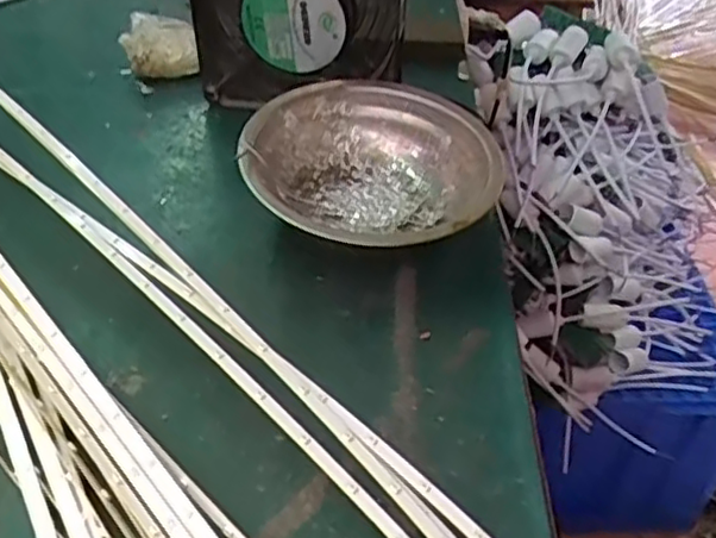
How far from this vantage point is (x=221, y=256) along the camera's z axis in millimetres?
380

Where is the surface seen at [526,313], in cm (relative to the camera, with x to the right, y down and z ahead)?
(18.3, 4.8, 82.4)

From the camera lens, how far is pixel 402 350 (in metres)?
0.34

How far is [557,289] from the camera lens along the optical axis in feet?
2.83

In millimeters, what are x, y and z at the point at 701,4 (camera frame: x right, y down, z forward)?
(1051, -811, 2324)

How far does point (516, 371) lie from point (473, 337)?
2.5cm

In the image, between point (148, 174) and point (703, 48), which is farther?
point (703, 48)

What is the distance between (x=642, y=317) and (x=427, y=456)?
2.256ft

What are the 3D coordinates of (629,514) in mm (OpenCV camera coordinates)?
(379, 343, 1058)

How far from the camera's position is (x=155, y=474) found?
0.27 m

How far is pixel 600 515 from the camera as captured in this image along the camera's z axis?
1.03m

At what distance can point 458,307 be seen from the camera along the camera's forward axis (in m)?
0.35

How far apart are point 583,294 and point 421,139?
536 mm

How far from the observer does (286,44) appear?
437 millimetres

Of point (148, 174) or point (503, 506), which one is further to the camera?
point (148, 174)

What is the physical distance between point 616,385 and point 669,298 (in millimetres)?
138

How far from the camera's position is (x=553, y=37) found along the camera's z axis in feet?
2.83

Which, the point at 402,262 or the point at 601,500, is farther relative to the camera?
the point at 601,500

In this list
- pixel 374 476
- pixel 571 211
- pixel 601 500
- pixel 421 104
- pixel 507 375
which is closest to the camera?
pixel 374 476

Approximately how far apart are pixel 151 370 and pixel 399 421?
0.11 metres

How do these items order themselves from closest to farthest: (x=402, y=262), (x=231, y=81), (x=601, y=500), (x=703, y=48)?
(x=402, y=262) < (x=231, y=81) < (x=601, y=500) < (x=703, y=48)

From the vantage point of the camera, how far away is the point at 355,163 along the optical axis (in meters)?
0.43

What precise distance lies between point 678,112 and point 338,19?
1680 millimetres
